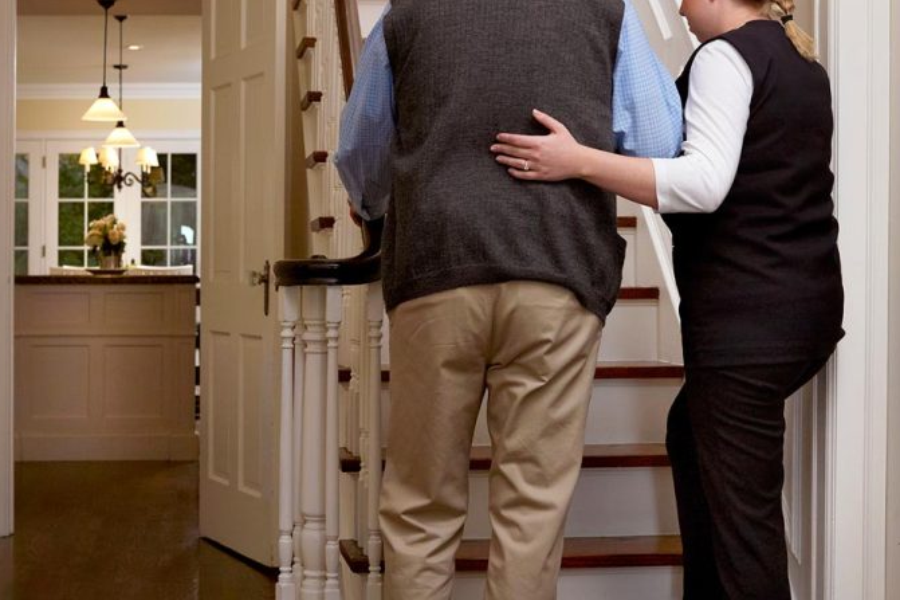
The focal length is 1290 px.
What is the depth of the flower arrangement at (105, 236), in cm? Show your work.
Endpoints: (109, 213), (109, 257)
Actual size ≈ 29.2 cm
Size in the image = 257 - 213 = 44 px
Depth = focal length × actual size / size in the image = 1290 × 29.2 / 44 = 856.1 cm
